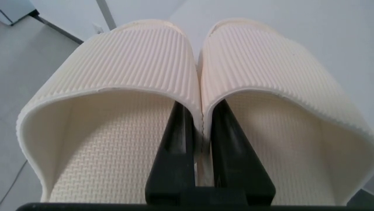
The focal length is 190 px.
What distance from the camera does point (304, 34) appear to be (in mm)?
355

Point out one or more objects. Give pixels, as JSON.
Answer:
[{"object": "slippers", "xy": [140, 64]}]
